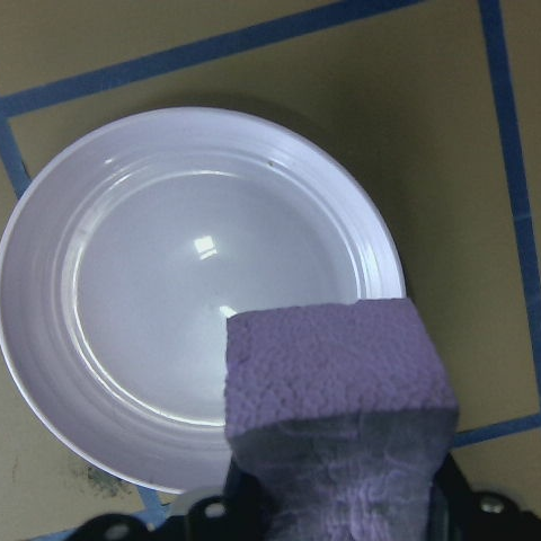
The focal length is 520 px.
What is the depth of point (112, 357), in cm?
27.9
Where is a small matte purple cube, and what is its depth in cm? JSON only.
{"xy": [335, 406], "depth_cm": 12.0}
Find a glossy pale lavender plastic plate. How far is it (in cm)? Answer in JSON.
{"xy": [102, 338], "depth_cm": 27.6}
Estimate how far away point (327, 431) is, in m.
0.118
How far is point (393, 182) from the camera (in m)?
0.264
